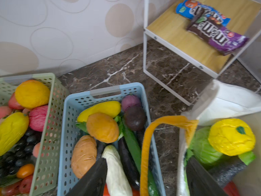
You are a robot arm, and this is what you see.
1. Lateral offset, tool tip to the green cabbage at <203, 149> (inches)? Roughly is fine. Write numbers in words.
five inches to the right
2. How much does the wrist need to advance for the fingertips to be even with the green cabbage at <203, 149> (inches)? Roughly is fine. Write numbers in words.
five inches
